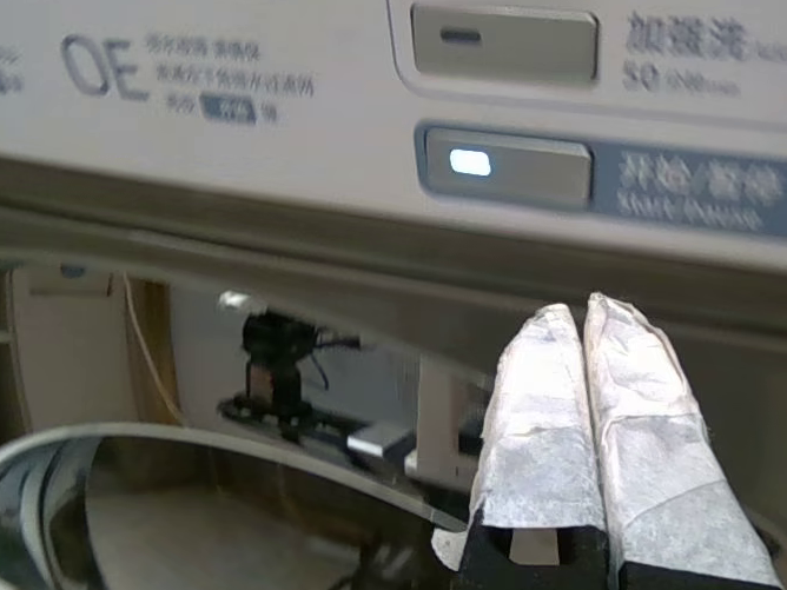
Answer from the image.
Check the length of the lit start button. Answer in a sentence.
It's 3 cm long.

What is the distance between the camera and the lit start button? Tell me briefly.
13 cm or so.

